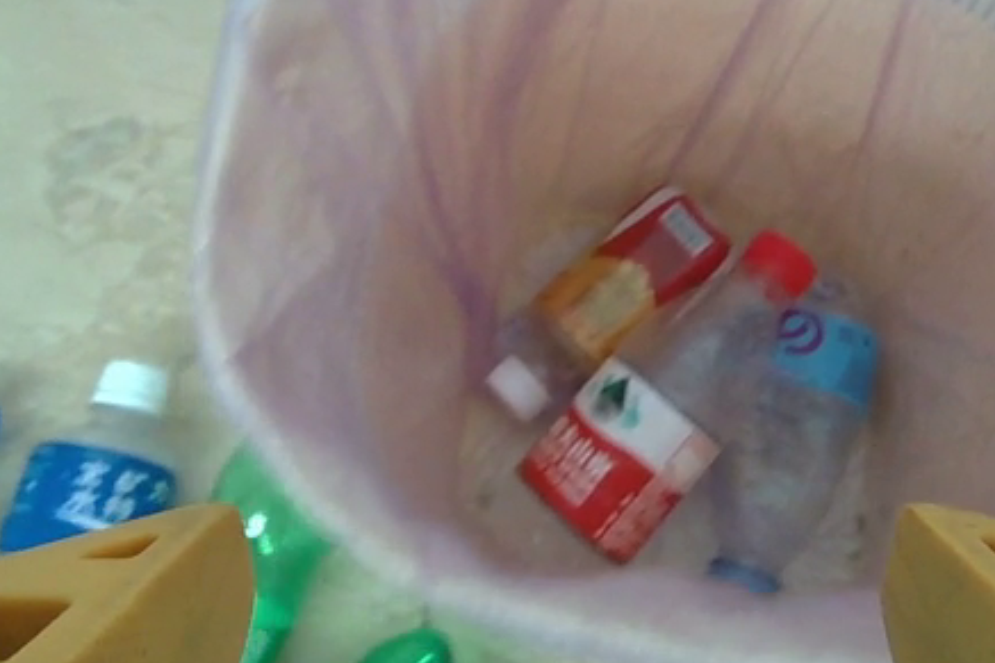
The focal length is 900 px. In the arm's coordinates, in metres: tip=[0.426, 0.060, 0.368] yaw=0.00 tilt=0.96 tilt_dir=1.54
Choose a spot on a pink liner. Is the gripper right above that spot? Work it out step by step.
Pink liner: at (269, 137)
Where the gripper would land: (556, 597)
Gap right in the picture ≈ -0.060 m
Gap up in the picture ≈ 0.089 m
Picture right, in the arm's axes = (cos(yaw), sin(yaw)) = (cos(0.00), sin(0.00)) = (1.000, 0.000)
Picture up, in the arm's axes = (-sin(yaw), cos(yaw)) = (0.000, 1.000)
Move = gap right × picture right + gap up × picture up = -0.060 × (1.000, 0.000) + 0.089 × (0.000, 1.000) = (-0.060, 0.089) m
New position = tip + move = (0.426, 0.060) + (-0.060, 0.089) = (0.366, 0.149) m
Distance to move = √((-0.060)² + 0.089²) = 0.107 m
Lined up (within 0.02 m)? 0.107 ≥ 0.02, so no
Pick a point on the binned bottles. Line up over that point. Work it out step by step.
Binned bottles: at (750, 365)
Where the gripper would land: (556, 597)
Gap right in the picture ≈ 0.095 m
Gap up in the picture ≈ 0.125 m
Picture right, in the arm's axes = (cos(yaw), sin(yaw)) = (cos(0.00), sin(0.00)) = (1.000, 0.000)
Picture up, in the arm's axes = (-sin(yaw), cos(yaw)) = (0.000, 1.000)
Move = gap right × picture right + gap up × picture up = 0.095 × (1.000, 0.000) + 0.125 × (0.000, 1.000) = (0.095, 0.125) m
New position = tip + move = (0.426, 0.060) + (0.095, 0.125) = (0.521, 0.185) m
Distance to move = √(0.095² + 0.125²) = 0.157 m
Lined up to begin with (within 0.02 m)? 0.157 ≥ 0.02, so no
